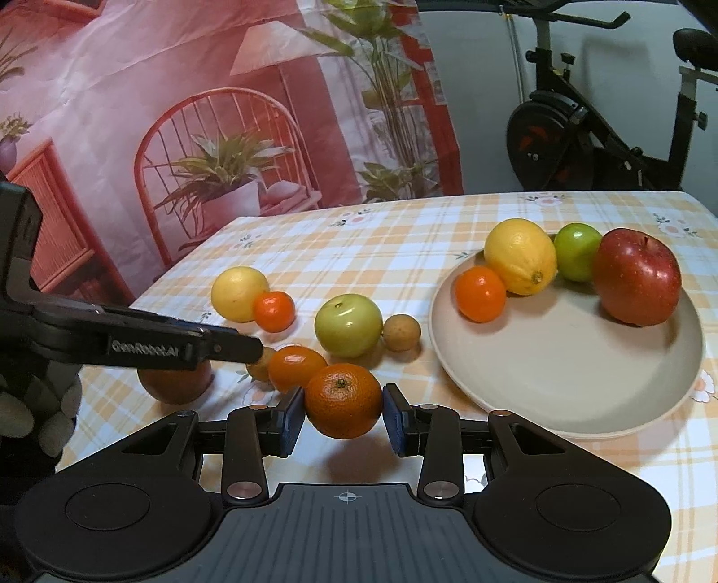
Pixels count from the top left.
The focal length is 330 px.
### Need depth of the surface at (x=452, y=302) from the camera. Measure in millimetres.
237 millimetres

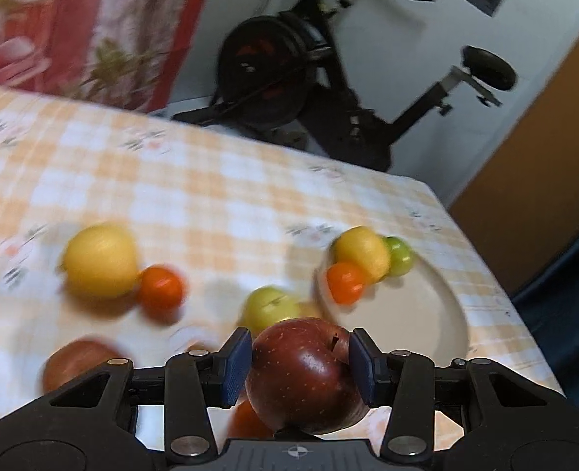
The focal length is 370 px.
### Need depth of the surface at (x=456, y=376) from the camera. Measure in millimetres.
93 millimetres

